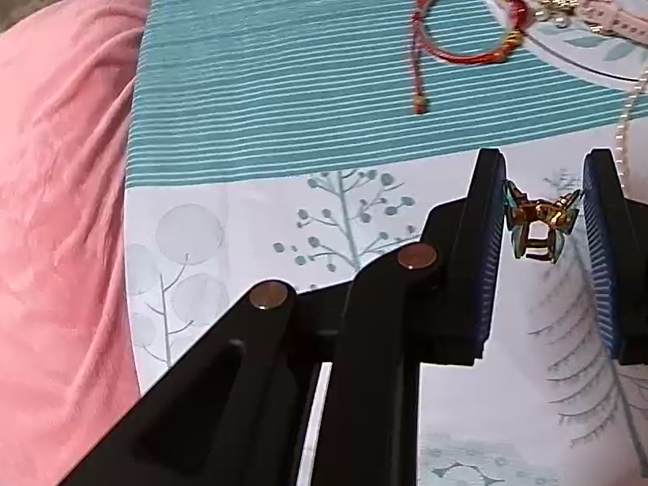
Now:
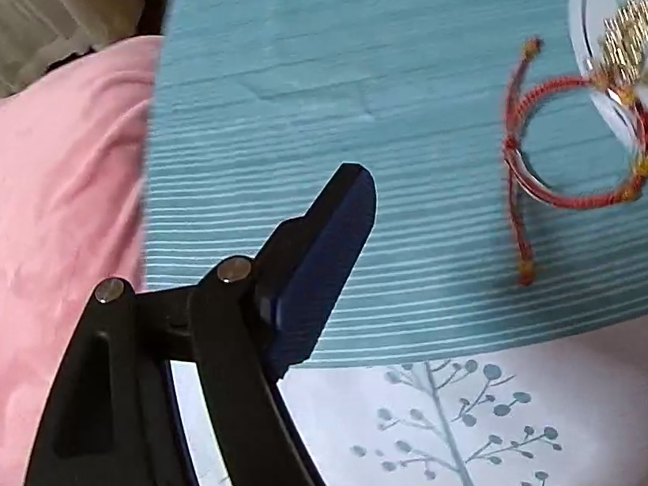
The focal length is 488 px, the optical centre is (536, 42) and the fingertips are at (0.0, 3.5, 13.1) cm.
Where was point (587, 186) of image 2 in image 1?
[470, 49]
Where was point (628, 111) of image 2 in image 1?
[505, 1]
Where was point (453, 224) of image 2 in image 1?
[370, 71]
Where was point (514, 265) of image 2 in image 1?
[412, 100]
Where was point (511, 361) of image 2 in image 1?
[402, 171]
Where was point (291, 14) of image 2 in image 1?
out of view
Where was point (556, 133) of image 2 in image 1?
[452, 14]
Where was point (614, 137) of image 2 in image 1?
[493, 19]
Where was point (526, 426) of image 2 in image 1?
[409, 225]
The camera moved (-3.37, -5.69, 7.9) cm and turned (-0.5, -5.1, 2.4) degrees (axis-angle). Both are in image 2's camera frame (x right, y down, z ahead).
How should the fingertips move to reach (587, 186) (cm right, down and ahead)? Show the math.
Match in image 1: (470, 49)
Lens distortion: small
Corrected for the turn = (470, 49) rotated by (0.5, 5.1, -2.4) degrees = (514, 47)
Parallax in y = 47 - 186 = -139 px
Pixels from centre = 47 - 42 = 5 px
Depth = (focal length * move down - pixels from centre * move ahead) / parallax = (488 * (-5.69) - 5 * 7.9) / (-139) = (-2776.72 - 39.5) / (-139) = -2816.22 / (-139) = 20.3 cm
Right of the camera: about 2.2 cm
Down from the camera: about 6.2 cm
Offset = (right, down, depth) - fingertips = (2.2, 6.2, 20.3) - (0.0, 3.5, 13.1) = (2.2, 2.7, 7.2) cm
Would the fingertips close on that exact spot? no
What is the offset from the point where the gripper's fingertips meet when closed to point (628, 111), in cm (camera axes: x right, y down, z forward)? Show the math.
Match in image 1: (505, 1)
Lens distortion: small
Corrected for the turn = (505, 1) rotated by (0.5, 5.1, -2.4) degrees = (547, -3)
Parallax in y = -3 - 111 = -114 px
Pixels from centre = -3 - 42 = -45 px
Depth = (focal length * move down - pixels from centre * move ahead) / parallax = (488 * (-5.69) - (-45) * 7.9) / (-114) = (-2776.72 - (-355.5)) / (-114) = -2421.22 / (-114) = 21.2 cm
Right of the camera = (x - centre x) * depth / focal length = (628 - 536) * 21.2 / 488 = 4.0 cm
Down from the camera = (y - centre y) * depth / focal length = (111 - 42) * 21.2 / 488 = 3.0 cm
Offset = (right, down, depth) - fingertips = (4.0, 3.0, 21.2) - (0.0, 3.5, 13.1) = (4.0, -0.5, 8.1) cm
Would the fingertips close on that exact spot? no
